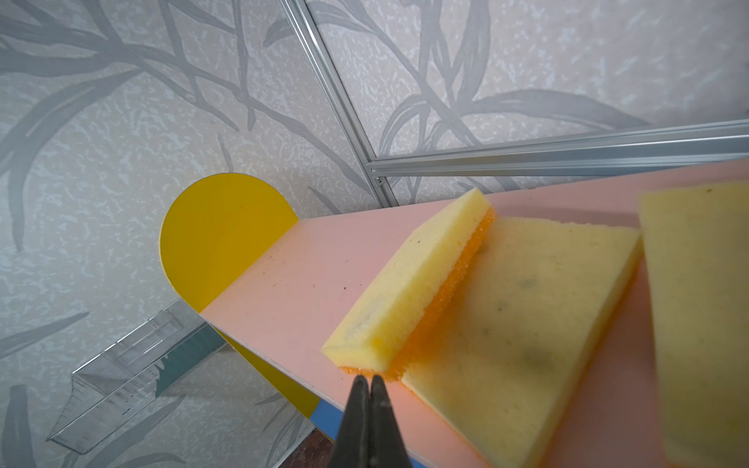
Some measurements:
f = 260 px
Which way is the tilted yellow sponge at pixel column 409, row 284 from the fingertips, left or right, and how far?
Right: 2.3cm
How far is it from the fingertips to the flat yellow sponge at pixel column 519, row 316?
7.5cm
How far ahead of the fingertips, along the approach axis, is the tilted yellow sponge at pixel column 409, row 284?
4.4cm
